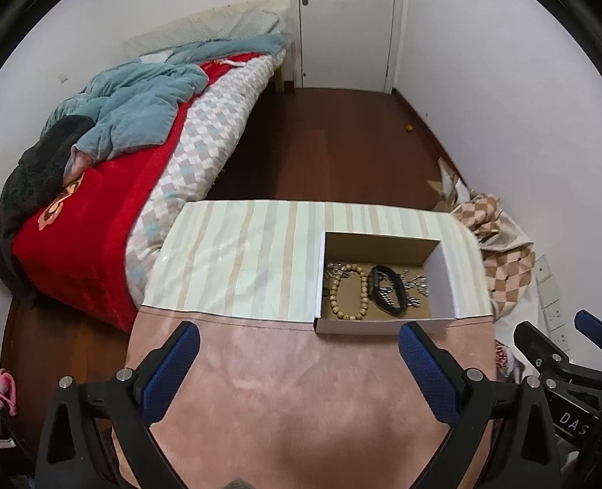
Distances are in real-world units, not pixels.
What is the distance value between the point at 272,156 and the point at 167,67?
73.4 cm

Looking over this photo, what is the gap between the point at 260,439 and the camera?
22.5cm

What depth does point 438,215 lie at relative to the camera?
0.423 m

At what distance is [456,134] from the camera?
106.1cm

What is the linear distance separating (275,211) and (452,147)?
4.167ft

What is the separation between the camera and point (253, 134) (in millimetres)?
1402

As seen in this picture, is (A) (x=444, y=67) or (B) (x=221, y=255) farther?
(A) (x=444, y=67)

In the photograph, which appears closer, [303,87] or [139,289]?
[139,289]

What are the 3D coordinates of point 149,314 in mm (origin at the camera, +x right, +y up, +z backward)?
(-238, -108, -316)

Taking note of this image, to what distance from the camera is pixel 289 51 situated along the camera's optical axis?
1.610 meters

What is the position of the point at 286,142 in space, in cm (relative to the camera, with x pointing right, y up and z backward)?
(-8.0, 59.8, -133.5)

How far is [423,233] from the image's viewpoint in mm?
399

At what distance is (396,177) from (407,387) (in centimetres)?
111.3

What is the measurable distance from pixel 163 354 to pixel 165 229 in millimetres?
399

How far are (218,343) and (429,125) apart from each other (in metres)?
1.764

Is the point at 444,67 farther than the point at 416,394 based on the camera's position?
Yes

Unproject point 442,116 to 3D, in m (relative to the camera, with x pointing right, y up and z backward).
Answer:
(0.881, 0.807, -1.176)

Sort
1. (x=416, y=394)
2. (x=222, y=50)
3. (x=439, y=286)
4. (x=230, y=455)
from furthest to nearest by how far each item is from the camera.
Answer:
(x=222, y=50)
(x=439, y=286)
(x=416, y=394)
(x=230, y=455)

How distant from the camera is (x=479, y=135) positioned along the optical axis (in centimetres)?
85.0

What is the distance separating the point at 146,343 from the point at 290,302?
23.2 centimetres

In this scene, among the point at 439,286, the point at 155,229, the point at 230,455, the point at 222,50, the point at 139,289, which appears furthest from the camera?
the point at 222,50

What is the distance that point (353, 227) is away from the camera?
0.409m

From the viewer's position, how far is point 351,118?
1533 mm
